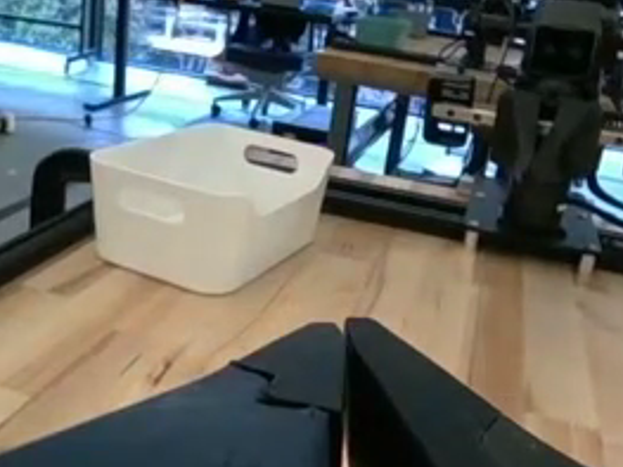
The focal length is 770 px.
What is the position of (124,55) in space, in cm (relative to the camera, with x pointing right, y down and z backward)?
(-111.4, -105.0, -446.7)

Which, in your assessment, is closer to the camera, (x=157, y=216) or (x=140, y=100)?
(x=157, y=216)

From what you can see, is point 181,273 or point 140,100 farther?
point 140,100

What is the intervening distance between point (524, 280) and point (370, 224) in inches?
6.38

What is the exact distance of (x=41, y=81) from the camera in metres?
4.626

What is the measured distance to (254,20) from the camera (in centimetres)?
398.3

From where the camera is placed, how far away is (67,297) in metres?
0.534

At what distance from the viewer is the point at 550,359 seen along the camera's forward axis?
55.3 centimetres

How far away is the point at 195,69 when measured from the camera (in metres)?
4.541

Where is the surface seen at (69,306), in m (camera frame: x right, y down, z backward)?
(-0.167, 0.050, -0.519)

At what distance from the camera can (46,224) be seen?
24.07 inches

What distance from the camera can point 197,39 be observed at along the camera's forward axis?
4.476 meters

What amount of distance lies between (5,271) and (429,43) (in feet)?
6.240

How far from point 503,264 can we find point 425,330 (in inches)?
7.32

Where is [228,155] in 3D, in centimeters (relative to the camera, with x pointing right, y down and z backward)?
(-8.1, -7.5, -73.7)

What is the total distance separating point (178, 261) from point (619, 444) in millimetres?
316

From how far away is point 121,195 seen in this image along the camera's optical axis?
1.868 feet

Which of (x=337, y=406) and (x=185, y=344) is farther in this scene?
(x=185, y=344)

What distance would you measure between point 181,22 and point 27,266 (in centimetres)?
412.7

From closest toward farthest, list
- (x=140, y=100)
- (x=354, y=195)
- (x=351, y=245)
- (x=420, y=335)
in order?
1. (x=420, y=335)
2. (x=351, y=245)
3. (x=354, y=195)
4. (x=140, y=100)

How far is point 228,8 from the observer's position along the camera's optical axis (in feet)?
12.951

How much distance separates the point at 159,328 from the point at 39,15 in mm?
4546

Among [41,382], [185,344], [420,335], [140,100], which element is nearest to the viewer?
[41,382]
